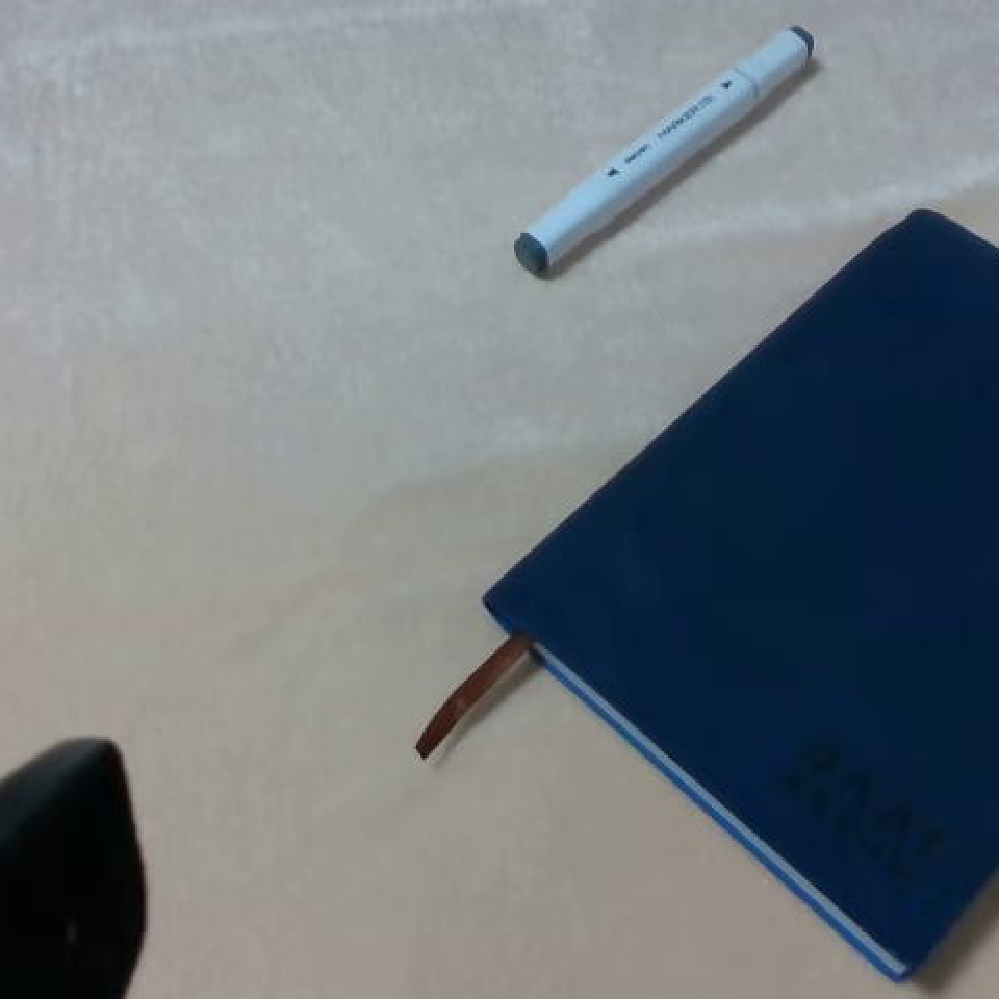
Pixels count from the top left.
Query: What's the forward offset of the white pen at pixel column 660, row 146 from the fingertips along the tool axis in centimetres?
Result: 36.2 centimetres
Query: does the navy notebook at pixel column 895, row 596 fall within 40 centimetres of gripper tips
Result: yes
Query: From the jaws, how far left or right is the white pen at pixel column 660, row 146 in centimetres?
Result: 1.8 centimetres to the right
